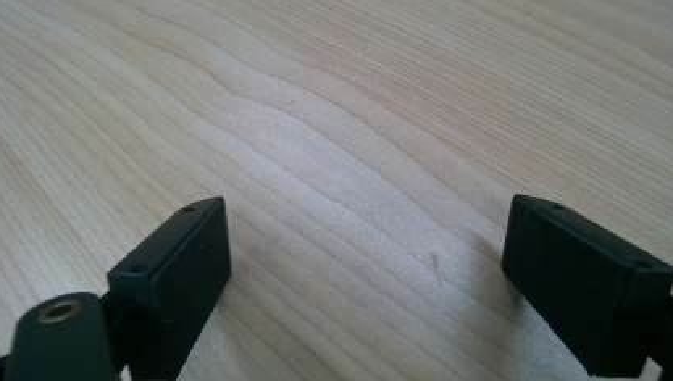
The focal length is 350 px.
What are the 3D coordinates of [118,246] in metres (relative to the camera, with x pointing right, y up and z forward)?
(-0.066, -0.017, 0.105)

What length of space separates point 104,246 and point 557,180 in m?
0.15

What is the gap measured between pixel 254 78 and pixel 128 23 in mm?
68

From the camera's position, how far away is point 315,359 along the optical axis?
9.1cm

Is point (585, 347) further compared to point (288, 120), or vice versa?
point (288, 120)

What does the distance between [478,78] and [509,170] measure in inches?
1.69

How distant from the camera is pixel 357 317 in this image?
0.315 feet

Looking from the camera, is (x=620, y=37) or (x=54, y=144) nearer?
(x=54, y=144)

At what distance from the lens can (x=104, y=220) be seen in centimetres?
10.9

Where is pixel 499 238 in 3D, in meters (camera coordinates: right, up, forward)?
(0.050, -0.015, 0.107)

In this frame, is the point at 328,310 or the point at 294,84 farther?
the point at 294,84

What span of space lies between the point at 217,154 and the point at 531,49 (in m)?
0.14

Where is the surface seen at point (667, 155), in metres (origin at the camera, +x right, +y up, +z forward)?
(0.116, 0.012, 0.122)

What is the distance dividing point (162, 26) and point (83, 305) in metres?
0.14

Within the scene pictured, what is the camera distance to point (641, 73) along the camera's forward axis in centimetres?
14.1

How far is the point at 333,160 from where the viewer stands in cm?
12.0

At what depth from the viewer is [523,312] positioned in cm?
9.7

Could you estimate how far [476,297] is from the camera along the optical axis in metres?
0.10

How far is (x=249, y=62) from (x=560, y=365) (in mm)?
145

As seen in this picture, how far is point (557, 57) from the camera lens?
14.6cm

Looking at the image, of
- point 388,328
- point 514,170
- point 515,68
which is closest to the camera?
point 388,328

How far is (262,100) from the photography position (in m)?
0.13

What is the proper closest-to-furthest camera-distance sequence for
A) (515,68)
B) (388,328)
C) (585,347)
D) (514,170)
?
(585,347) → (388,328) → (514,170) → (515,68)
